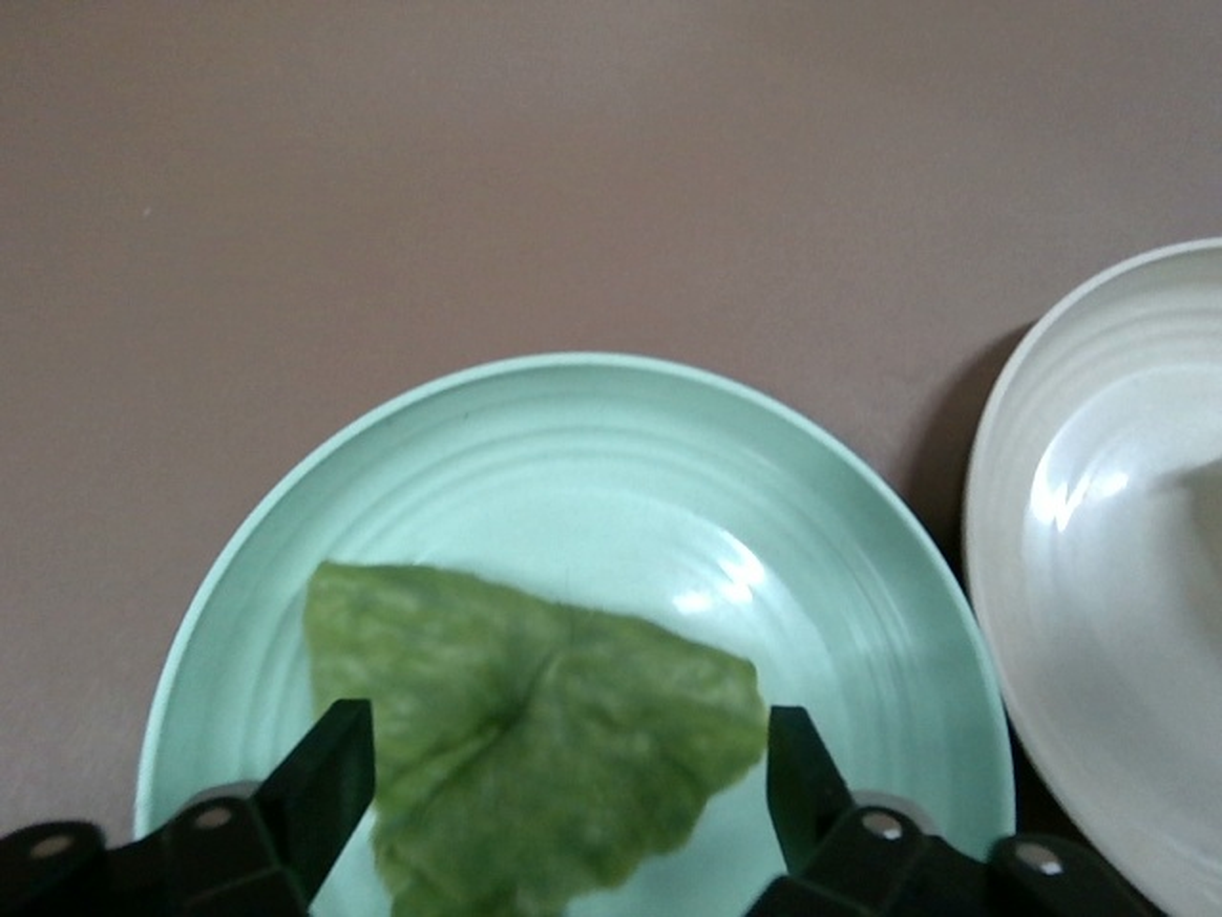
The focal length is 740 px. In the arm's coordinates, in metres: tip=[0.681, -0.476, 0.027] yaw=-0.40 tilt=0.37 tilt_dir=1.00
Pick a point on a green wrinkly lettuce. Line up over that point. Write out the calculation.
Green wrinkly lettuce: pixel (558, 740)
Where the gripper would land: (570, 743)
Offset right in the picture ≈ -0.003 m
Offset up in the picture ≈ 0.001 m
Picture right, in the arm's axes = (cos(yaw), sin(yaw)) = (cos(-0.40), sin(-0.40)) = (0.921, -0.389)
Picture up, in the arm's axes = (-sin(yaw), cos(yaw)) = (0.389, 0.921)
Move = offset right × picture right + offset up × picture up = -0.003 × (0.921, -0.389) + 0.001 × (0.389, 0.921) = (-0.002, 0.002) m
Target = tip + move = (0.681, -0.476) + (-0.002, 0.002) = (0.679, -0.474) m
Distance to move = √((-0.002)² + 0.002²) = 0.003 m
Lined up to begin with (within 0.02 m)? 0.003 < 0.02, so yes
